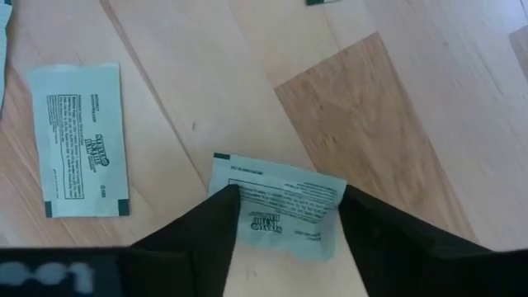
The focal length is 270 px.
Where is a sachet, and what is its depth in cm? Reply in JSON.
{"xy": [331, 198], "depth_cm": 10.4}
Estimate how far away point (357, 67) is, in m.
0.107
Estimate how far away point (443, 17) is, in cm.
10.5
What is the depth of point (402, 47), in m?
0.106
